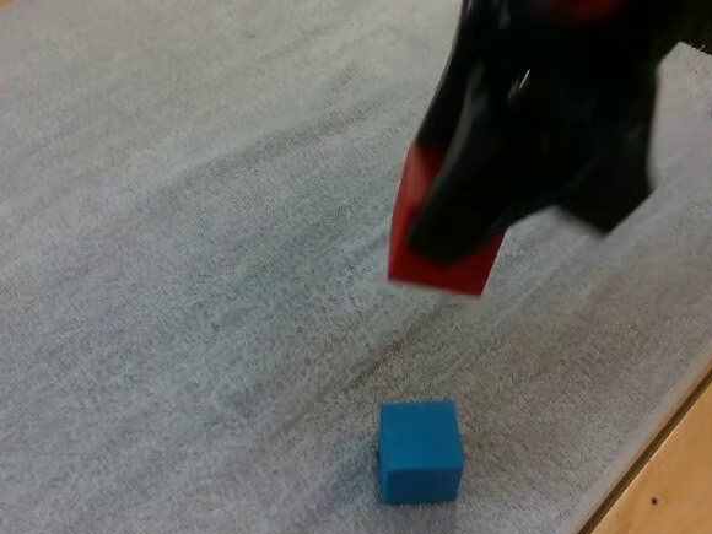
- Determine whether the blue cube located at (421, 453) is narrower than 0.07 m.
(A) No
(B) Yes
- B
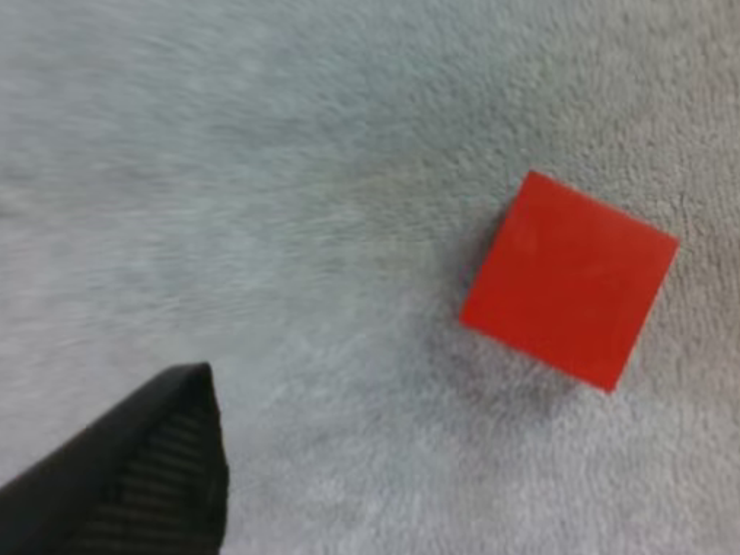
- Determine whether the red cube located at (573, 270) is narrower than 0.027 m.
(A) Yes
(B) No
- B
